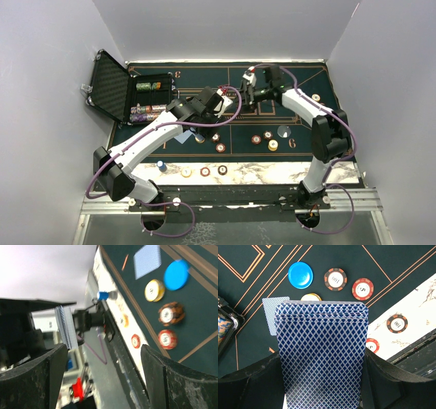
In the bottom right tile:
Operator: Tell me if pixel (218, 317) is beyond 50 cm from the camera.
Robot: No.
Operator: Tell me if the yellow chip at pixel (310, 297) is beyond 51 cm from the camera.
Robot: No.
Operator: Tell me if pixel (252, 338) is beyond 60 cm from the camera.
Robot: No.
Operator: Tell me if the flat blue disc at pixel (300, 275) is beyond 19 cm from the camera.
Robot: Yes.
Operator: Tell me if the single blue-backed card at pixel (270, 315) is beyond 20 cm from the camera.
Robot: Yes.
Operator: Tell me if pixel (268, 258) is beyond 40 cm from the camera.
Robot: No.
